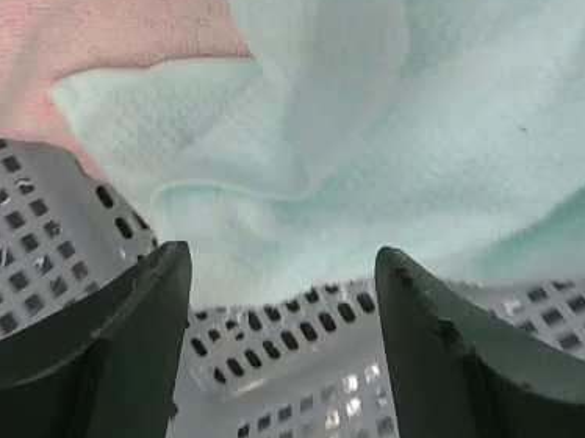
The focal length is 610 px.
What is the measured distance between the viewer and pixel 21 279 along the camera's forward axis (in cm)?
23.5

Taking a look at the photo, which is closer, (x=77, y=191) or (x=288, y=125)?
(x=288, y=125)

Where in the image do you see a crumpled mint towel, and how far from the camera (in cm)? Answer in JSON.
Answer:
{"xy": [460, 38], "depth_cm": 19.8}

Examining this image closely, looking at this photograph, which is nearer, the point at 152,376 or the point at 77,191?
the point at 152,376

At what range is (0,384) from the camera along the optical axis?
62 millimetres

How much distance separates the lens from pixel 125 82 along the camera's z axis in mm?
212

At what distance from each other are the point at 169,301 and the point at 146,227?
14.8 cm

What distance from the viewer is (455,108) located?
20.8 cm

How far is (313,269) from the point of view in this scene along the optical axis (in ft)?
0.776

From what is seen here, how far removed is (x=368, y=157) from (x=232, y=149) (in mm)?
48

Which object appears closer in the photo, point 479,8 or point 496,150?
point 479,8

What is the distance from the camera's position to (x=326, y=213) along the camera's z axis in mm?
228

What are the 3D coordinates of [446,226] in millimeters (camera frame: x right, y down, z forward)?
(57, 2, 228)

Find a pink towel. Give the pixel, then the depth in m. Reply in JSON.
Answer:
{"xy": [85, 7], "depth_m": 0.205}

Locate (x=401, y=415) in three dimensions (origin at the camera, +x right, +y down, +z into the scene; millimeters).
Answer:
(22, 39, 123)

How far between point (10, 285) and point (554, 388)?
21.0 centimetres

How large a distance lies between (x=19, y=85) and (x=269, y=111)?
0.097 meters

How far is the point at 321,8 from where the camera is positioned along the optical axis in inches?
7.04

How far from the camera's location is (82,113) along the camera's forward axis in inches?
8.69
